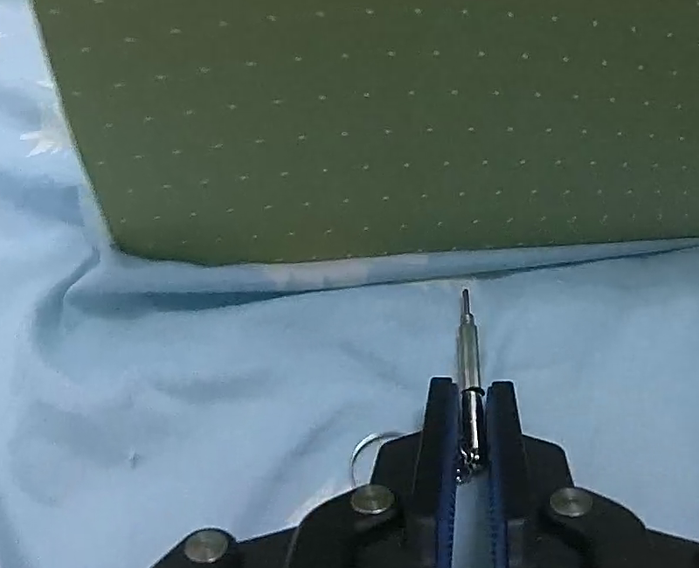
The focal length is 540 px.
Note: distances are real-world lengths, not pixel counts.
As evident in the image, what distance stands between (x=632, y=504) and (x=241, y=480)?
9.2 centimetres

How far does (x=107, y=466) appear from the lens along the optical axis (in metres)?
0.123

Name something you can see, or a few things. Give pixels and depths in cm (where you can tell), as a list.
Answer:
- green box (465, 63): 10.9 cm
- key ring (363, 447)

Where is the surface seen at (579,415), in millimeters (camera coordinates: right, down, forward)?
(56, 34, 124)

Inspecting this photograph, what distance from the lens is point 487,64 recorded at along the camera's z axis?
109mm

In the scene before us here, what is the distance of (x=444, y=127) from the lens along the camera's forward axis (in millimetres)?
122

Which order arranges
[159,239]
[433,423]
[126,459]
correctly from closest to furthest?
1. [433,423]
2. [126,459]
3. [159,239]

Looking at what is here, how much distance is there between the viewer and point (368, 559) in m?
0.075

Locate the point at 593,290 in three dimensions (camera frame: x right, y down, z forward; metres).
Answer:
(0.072, 0.002, 0.148)

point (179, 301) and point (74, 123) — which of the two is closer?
point (74, 123)

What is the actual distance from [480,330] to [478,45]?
0.243 ft

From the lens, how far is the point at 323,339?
0.463 ft

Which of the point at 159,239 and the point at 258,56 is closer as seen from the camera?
the point at 258,56

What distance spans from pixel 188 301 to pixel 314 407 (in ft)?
0.157

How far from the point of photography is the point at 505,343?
0.454 feet

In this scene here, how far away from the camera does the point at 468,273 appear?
0.152 meters

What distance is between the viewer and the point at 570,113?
11.9cm

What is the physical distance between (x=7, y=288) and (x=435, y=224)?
14.1 cm
